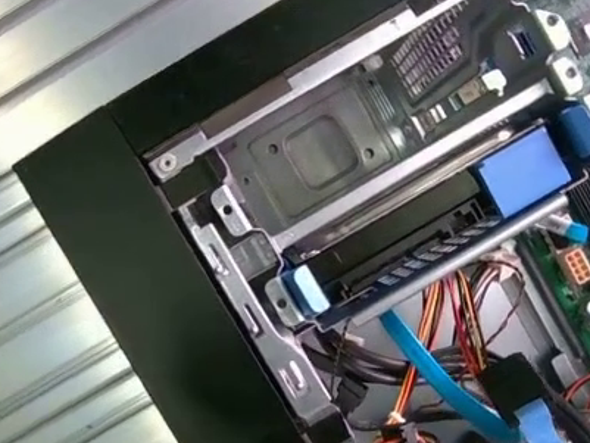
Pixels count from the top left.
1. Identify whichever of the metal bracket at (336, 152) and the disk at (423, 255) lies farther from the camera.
The metal bracket
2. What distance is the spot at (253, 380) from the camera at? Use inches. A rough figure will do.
About 7 in
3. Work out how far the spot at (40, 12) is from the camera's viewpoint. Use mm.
About 350 mm
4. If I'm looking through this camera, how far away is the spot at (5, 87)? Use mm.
About 348 mm
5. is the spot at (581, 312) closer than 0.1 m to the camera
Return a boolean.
False
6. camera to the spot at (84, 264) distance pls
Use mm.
About 176 mm
